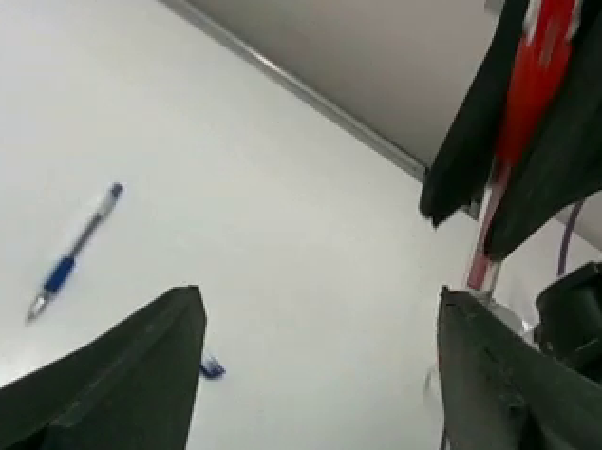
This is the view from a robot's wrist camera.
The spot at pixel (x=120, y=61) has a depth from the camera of 67.9 centimetres.
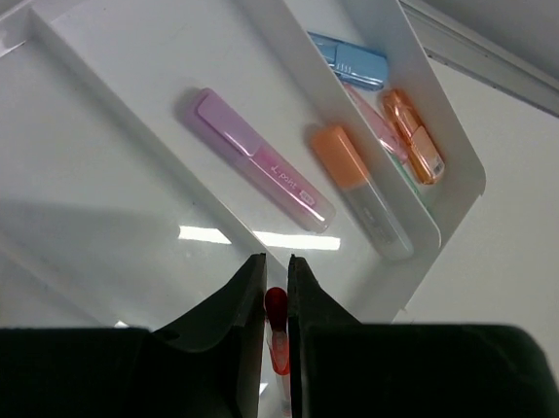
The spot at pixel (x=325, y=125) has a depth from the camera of 26.2 centimetres.
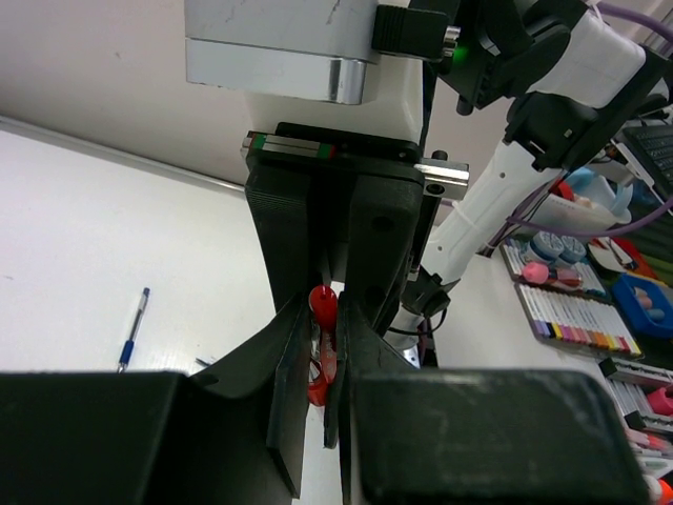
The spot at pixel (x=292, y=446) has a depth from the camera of 9.7 centimetres.
